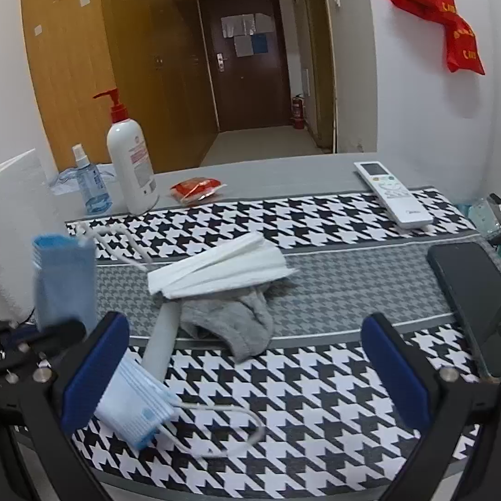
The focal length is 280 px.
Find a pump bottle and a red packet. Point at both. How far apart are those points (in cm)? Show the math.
Pump bottle: pixel (132, 164), depth ~ 38.0 cm
Red packet: pixel (198, 190), depth ~ 41.0 cm
Gap in the image plane ~ 10.3 cm
Depth gap = 41.0 - 38.0 = 3.0 cm
Straight-line distance = sqrt(gap in the image plane**2 + depth gap**2) = sqrt(10.3**2 + 3.0**2) = 10.7 cm
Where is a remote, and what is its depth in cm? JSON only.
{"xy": [391, 194], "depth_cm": 33.1}
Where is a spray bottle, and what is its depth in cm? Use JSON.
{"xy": [90, 185], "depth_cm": 43.2}
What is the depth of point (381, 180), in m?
0.367
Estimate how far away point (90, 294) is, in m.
0.154
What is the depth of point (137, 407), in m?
0.125
